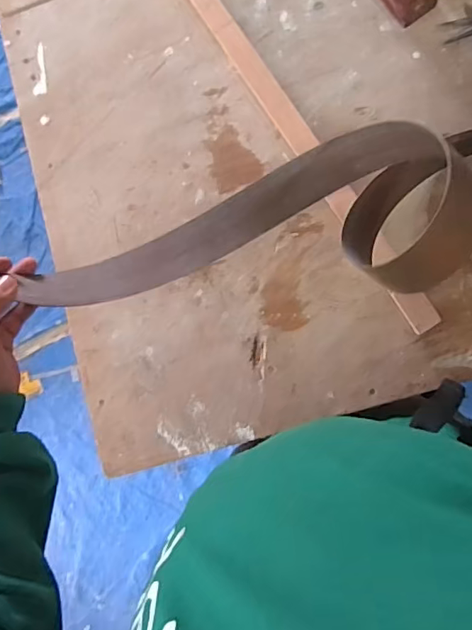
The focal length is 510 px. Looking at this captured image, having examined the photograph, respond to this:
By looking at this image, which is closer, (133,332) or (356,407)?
(356,407)

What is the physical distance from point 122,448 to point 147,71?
46.4cm

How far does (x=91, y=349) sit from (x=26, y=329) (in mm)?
949

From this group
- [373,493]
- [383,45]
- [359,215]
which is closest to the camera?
[373,493]

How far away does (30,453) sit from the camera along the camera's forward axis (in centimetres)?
44.7

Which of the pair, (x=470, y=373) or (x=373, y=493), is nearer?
(x=373, y=493)

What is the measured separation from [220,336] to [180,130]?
0.26m

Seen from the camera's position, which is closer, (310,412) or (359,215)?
(359,215)

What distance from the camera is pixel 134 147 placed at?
0.63m

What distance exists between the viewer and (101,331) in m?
0.64

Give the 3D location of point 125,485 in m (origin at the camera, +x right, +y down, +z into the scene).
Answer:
(-0.293, 0.451, 1.481)

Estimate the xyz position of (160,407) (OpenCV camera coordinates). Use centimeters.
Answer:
(-8.6, 10.5, 62.7)

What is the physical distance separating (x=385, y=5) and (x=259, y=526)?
22.14 inches

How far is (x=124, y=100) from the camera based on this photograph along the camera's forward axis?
2.076 feet

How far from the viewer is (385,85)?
0.56 meters

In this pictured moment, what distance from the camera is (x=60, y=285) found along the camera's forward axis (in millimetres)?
497

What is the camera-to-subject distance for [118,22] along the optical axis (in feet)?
2.08

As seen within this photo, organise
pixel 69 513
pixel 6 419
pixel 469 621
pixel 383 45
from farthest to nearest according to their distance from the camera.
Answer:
pixel 69 513, pixel 383 45, pixel 6 419, pixel 469 621

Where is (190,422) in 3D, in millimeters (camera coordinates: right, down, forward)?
(-50, 121, 620)

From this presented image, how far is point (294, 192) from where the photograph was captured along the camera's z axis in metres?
0.55

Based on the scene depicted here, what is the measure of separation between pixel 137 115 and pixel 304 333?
1.116 ft

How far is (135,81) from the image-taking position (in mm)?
629

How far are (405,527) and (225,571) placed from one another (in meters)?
0.10
